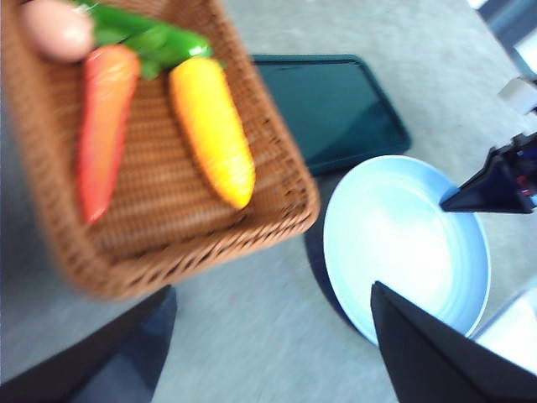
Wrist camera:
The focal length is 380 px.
- If I stand where the camera is, which way do I move my hand to go from the pinkish fruit located at (57,28) to the corn, right or left?
a: left b: right
- b
- Would moving the pinkish fruit located at (57,28) rightward in the camera view bring it horizontally closer to the corn?
a: yes b: no
- a
- Scrolling through this picture from its lower end, which of the pinkish fruit located at (57,28) or the corn do you come across first?
a: the pinkish fruit b: the corn
- b
